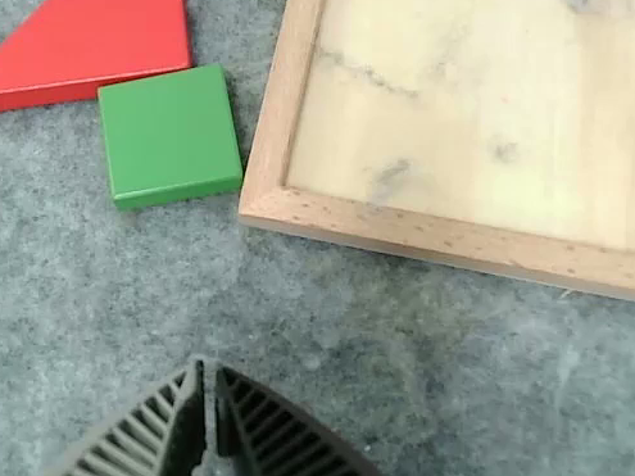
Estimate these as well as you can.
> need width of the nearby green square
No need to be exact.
From the image, the width of the nearby green square is estimated at 0.04 m.
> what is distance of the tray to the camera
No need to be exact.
The tray is at a depth of 0.16 m.
